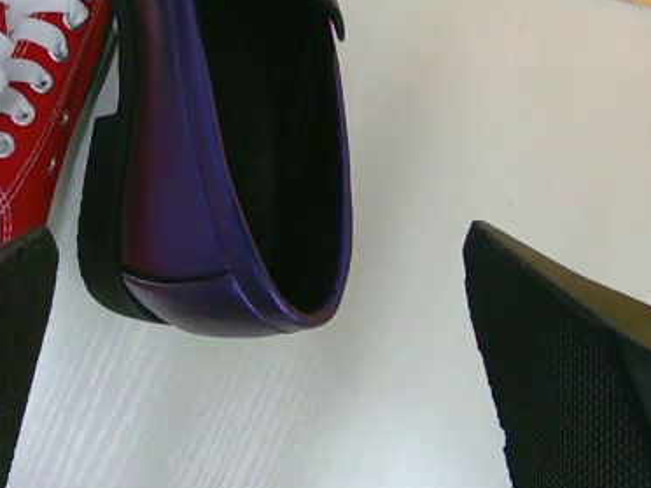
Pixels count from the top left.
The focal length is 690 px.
Query: Which is nearer the gripper, the dark purple loafer @ x=214, y=233 or the red sneaker? Answer in a sentence.
Result: The dark purple loafer, it's closer.
